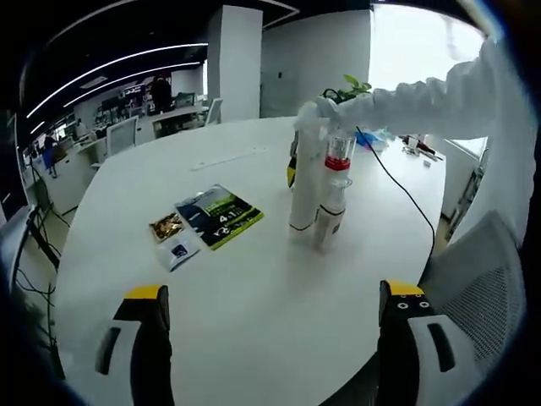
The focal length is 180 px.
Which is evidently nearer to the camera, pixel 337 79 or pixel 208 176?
pixel 208 176

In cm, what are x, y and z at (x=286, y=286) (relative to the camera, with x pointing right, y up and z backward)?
(1.6, -11.1, -22.1)

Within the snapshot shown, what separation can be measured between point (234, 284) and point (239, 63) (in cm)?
306.3

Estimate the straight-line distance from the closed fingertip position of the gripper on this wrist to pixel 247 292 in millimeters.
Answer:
114

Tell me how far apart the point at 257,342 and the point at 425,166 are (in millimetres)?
1041

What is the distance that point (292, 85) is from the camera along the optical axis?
2.70m

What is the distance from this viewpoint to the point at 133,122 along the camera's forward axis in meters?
1.20

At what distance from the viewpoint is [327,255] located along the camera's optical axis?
0.864 ft

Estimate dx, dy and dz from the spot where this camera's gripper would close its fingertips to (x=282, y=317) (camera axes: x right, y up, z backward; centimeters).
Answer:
(1.3, -8.8, -6.0)

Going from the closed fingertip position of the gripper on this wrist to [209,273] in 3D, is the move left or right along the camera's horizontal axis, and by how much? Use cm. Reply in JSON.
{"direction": "left", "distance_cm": 8.9}

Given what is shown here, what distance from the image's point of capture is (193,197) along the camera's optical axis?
1.220ft

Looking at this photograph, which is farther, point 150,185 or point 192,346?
point 150,185

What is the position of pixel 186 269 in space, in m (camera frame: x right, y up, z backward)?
(-0.130, -0.098, -0.230)

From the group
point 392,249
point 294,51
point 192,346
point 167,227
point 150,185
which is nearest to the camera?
point 192,346

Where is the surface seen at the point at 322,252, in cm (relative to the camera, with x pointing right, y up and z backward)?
(7.6, -7.8, -26.7)

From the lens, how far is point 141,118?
6.667ft

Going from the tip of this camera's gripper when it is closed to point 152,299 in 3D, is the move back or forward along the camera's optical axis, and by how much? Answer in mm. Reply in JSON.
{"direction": "back", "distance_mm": 52}

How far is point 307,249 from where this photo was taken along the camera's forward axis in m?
0.27

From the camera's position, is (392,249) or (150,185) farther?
(150,185)

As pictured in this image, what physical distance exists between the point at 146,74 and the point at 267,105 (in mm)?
3790

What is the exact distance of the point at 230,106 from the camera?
2.52m

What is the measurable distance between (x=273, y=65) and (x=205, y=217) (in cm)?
369.1

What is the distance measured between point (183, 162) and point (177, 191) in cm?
18.2

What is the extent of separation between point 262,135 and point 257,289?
70.2 cm

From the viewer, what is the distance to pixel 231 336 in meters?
0.16

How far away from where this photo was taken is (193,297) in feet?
0.64

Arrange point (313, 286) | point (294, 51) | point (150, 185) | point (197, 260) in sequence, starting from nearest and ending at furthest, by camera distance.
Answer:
point (313, 286)
point (197, 260)
point (150, 185)
point (294, 51)
